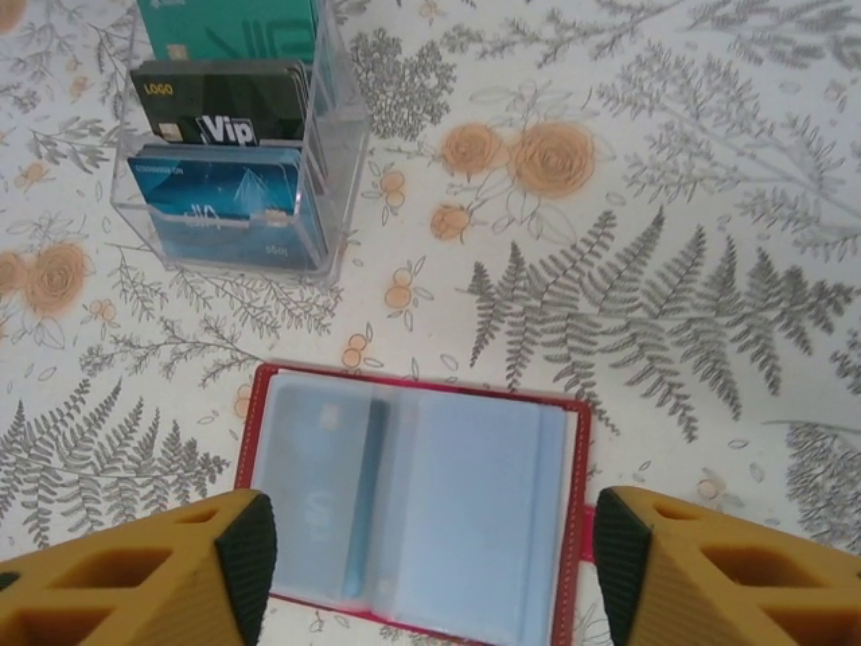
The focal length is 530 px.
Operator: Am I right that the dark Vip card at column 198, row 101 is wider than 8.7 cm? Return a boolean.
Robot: False
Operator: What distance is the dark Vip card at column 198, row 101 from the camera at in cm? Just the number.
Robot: 24.2
